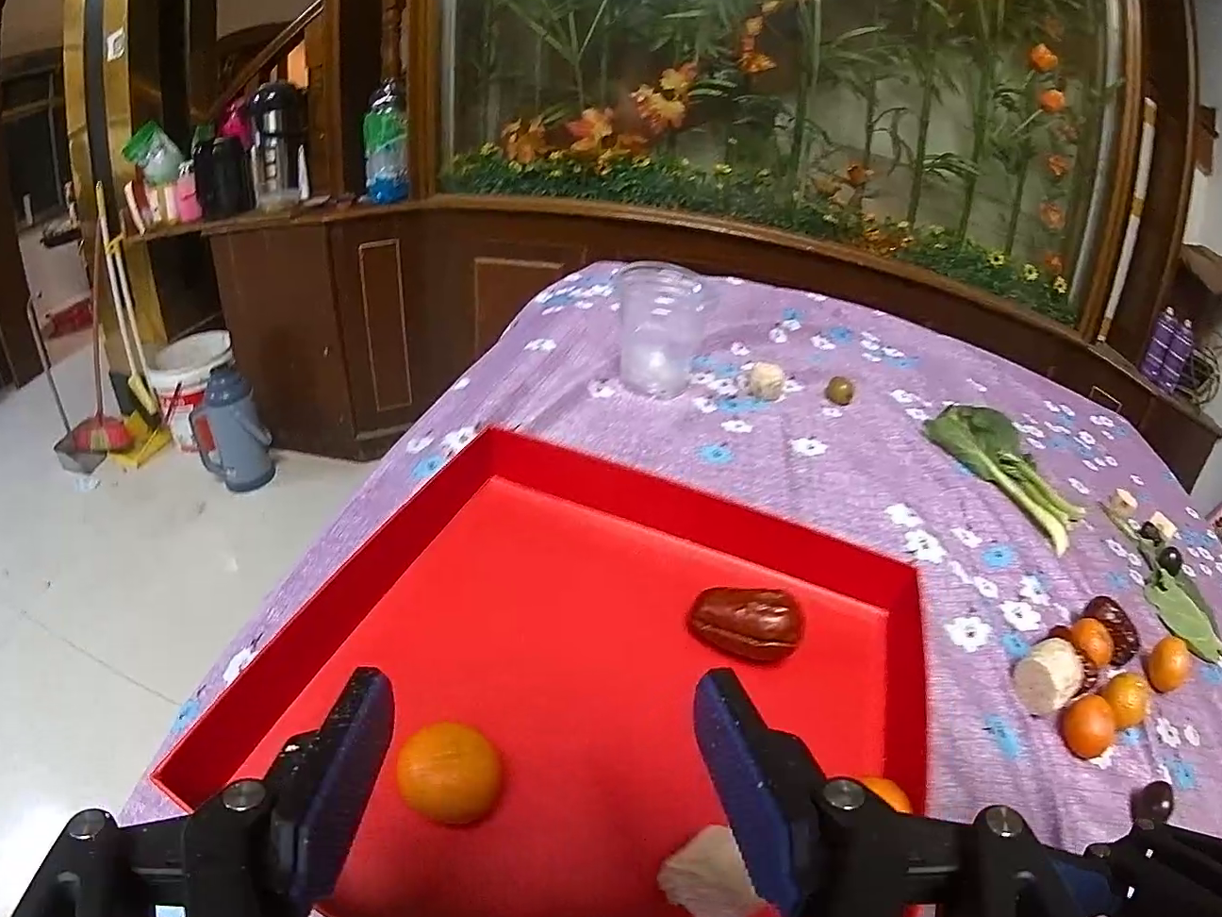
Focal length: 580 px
Suppose the lens is sharp at the distance of the red date. Is the olive blurry from being behind the focus or in front of the focus?
behind the focus
Rotating the picture 90 degrees counterclockwise, which would sit farther left, the red date or the olive?
the olive
Would the olive be cut away before the middle if you cropped the photo bit by bit from its right side?
yes
If the two objects were actually the same size, which would look smaller in the image, the red date or the olive?
the olive
